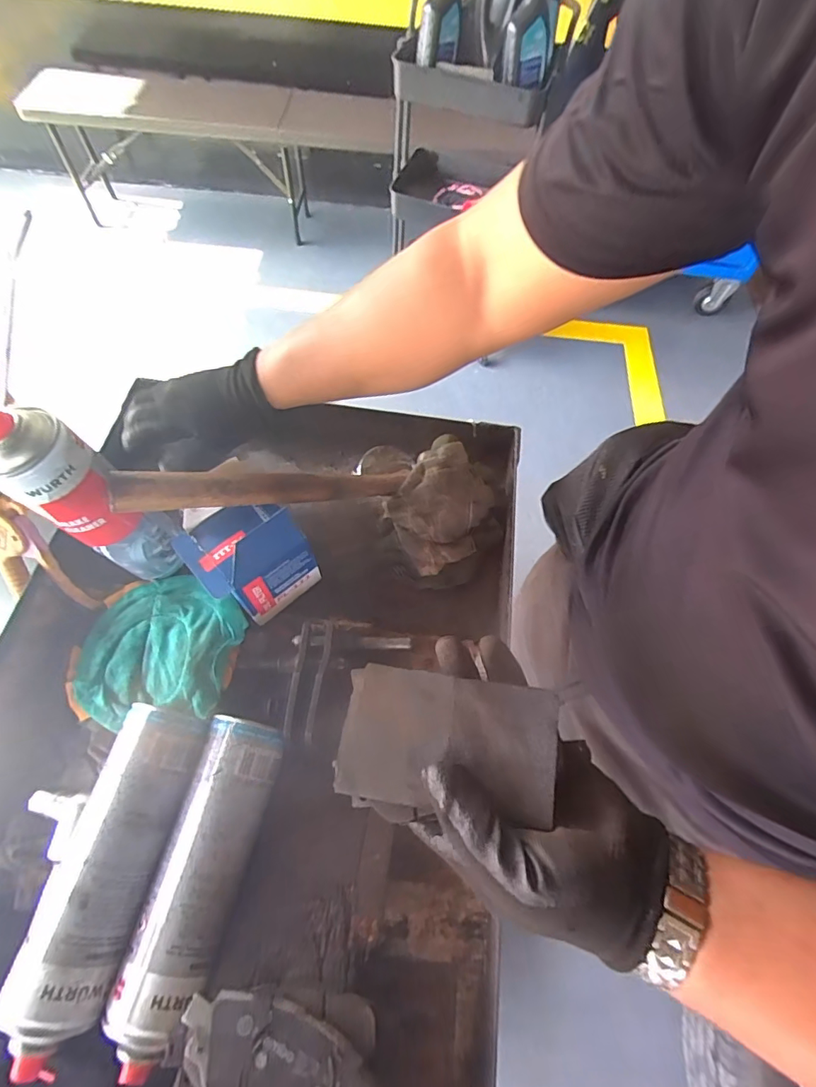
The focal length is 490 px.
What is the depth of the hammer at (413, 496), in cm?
46.4
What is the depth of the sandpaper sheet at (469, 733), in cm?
26.9
